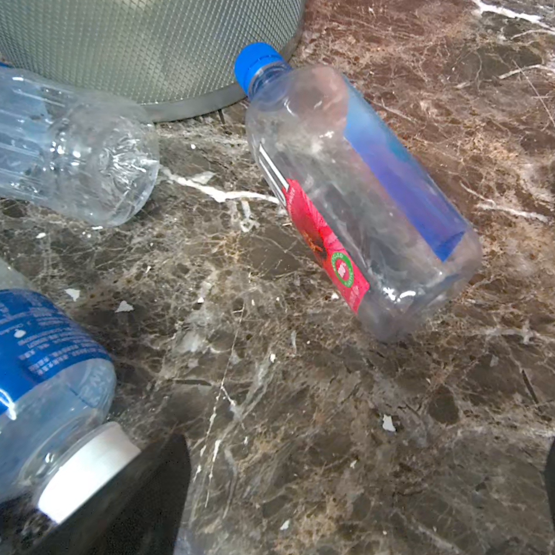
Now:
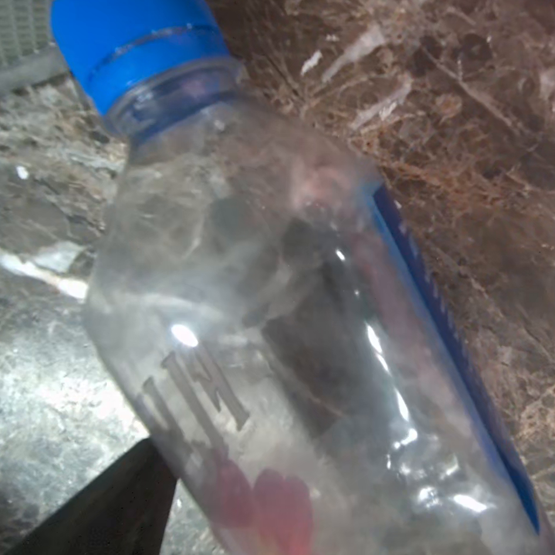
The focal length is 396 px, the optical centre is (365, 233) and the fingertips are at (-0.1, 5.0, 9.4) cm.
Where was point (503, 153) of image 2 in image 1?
[409, 130]
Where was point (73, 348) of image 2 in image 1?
[204, 217]
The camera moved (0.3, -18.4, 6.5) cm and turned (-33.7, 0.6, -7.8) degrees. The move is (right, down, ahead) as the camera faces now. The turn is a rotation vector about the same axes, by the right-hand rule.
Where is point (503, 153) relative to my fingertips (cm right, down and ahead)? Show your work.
In image 1: (409, 130)
Lens distortion: small
With the camera's turn undone = (409, 130) rotated by (33.7, -0.6, 7.8) degrees = (464, -197)
Disparity in y = -197 − 153 = -350 px
Pixels from centre = -197 − 233 = -430 px
Depth = (focal length × move down − pixels from centre × move ahead) / disparity = (396 × (-18.4) − (-430) × 6.5) / (-350) = (-7286.4 − (-2795)) / (-350) = -4491.4 / (-350) = 12.8 cm
Right of the camera ≈ 4.5 cm
Down from the camera ≈ -2.4 cm
From the fingertips = (right, down, depth) − fingertips = (4.5, -2.4, 12.8) − (-0.1, 5.0, 9.4) = (4.6, -7.4, 3.4) cm
If I closed now, would that point be between the fingertips? no
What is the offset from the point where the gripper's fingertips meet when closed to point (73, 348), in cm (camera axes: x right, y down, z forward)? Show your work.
In image 1: (204, 217)
Lens distortion: small
With the camera's turn undone = (204, 217) rotated by (33.7, -0.6, 7.8) degrees = (180, -87)
Disparity in y = -87 − 348 = -435 px
Pixels from centre = -87 − 233 = -320 px
Depth = (focal length × move down − pixels from centre × move ahead) / disparity = (396 × (-18.4) − (-320) × 6.5) / (-435) = (-7286.4 − (-2080)) / (-435) = -5206.4 / (-435) = 12.0 cm
Right of the camera ≈ -8.9 cm
Down from the camera ≈ 3.2 cm
From the fingertips = (right, down, depth) − fingertips = (-8.9, 3.2, 12.0) − (-0.1, 5.0, 9.4) = (-8.8, -1.8, 2.6) cm
If I closed now, would that point be between the fingertips? no
